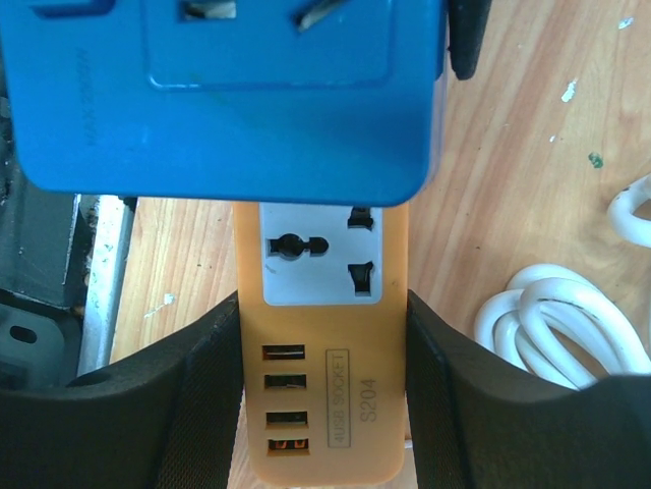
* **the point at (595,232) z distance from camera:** 15.2 centimeters
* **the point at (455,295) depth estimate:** 16.2 centimeters
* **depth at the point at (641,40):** 13.6 centimeters
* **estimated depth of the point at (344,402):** 13.3 centimeters
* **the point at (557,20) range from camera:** 13.8 centimeters
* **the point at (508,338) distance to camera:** 14.7 centimeters
